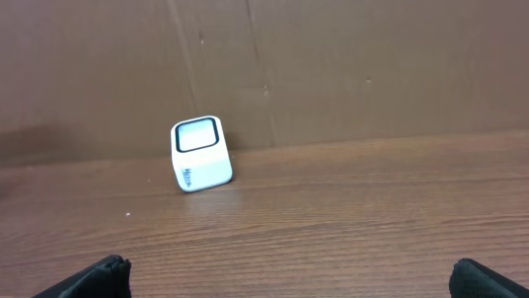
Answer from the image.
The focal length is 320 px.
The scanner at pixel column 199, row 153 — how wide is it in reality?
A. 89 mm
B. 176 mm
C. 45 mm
A
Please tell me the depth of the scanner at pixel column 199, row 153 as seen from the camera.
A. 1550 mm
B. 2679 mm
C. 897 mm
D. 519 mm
D
